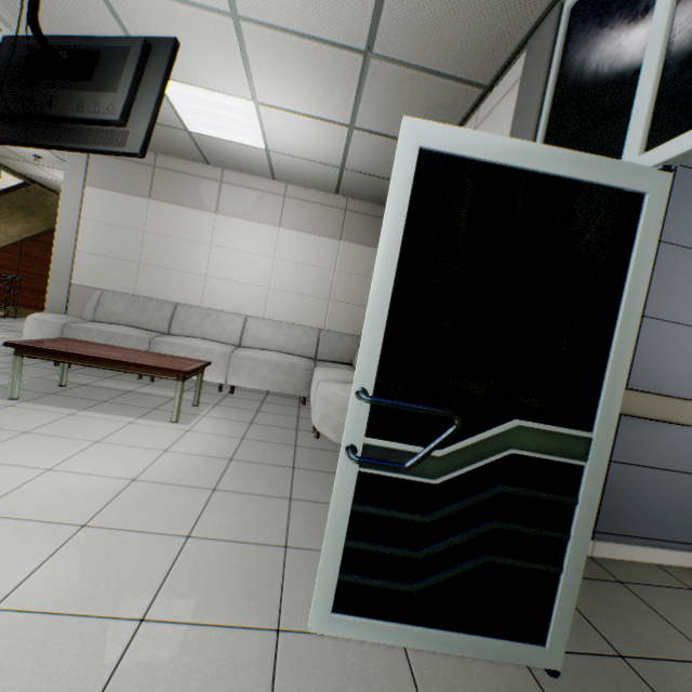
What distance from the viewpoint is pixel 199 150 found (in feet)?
16.2

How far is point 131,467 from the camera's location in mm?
2352

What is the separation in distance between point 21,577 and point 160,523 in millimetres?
558

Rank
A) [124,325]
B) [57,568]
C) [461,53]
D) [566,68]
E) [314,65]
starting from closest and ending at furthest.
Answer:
[57,568] → [566,68] → [461,53] → [314,65] → [124,325]

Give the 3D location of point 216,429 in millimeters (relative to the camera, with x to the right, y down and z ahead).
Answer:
(-1254, 813, 3357)

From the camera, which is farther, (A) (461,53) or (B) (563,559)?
(A) (461,53)

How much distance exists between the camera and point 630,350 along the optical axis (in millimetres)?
1309

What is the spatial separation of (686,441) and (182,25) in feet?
15.7

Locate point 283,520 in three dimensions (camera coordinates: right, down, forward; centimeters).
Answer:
(-37, 104, 206)

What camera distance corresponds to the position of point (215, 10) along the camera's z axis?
2527 millimetres

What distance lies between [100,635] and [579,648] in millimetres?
1927

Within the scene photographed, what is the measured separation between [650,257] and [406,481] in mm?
1243

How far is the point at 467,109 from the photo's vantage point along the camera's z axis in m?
3.06

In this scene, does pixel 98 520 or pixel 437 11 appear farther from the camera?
pixel 437 11

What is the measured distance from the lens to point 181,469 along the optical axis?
8.03ft

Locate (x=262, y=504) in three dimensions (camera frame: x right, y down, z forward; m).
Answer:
(-0.53, 1.01, 2.20)

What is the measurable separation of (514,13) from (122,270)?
561 centimetres

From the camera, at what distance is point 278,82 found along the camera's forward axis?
3168mm

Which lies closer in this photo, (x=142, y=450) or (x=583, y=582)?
(x=583, y=582)

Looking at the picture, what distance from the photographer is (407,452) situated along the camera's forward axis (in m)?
1.32

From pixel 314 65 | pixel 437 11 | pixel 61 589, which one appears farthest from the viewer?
pixel 314 65

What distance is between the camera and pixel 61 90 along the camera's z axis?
7.60 feet

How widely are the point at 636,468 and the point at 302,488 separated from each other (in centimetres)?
228
